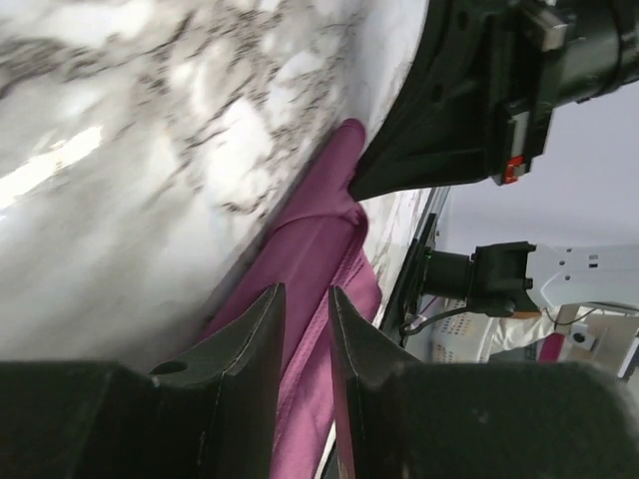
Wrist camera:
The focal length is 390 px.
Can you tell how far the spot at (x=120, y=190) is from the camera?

approximately 9.9 cm

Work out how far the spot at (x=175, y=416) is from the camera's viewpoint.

approximately 4.8 cm

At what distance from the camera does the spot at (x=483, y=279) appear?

approximately 47.5 cm

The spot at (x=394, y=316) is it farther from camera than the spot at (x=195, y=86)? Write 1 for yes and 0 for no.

1

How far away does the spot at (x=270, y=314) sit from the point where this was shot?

approximately 11.0 cm

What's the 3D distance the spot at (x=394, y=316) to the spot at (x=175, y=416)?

approximately 42.0 cm

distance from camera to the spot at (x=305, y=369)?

approximately 20.9 cm

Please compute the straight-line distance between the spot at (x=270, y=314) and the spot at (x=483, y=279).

approximately 42.3 cm

